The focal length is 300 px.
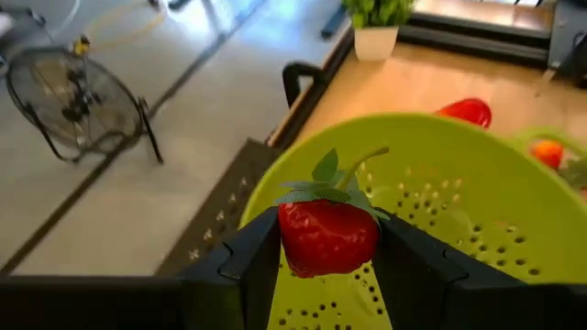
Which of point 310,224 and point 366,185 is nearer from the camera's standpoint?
point 310,224

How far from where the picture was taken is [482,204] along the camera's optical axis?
0.528 feet

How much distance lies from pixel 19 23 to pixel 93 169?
1953 millimetres

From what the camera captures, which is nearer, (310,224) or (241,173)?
(310,224)

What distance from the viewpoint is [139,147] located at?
5.244ft

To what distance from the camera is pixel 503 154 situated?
0.481ft

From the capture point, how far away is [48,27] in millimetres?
2465

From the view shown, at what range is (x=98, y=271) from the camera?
1.241 metres

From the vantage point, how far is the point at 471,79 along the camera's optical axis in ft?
1.555

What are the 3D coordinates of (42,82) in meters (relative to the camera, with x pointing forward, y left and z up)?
(1.273, 1.099, 0.370)

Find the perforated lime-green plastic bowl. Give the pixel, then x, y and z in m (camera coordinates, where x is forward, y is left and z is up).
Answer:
[459,220], at (0.172, -0.095, -0.030)

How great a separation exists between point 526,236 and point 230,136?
1523 mm

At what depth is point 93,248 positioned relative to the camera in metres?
1.301

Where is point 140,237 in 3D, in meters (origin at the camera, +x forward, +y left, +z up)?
(1.306, 0.688, -0.309)

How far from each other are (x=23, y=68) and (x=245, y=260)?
1683 millimetres

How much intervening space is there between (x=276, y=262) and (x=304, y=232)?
13 mm

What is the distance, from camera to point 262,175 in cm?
23.6

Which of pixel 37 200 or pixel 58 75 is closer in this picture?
pixel 58 75
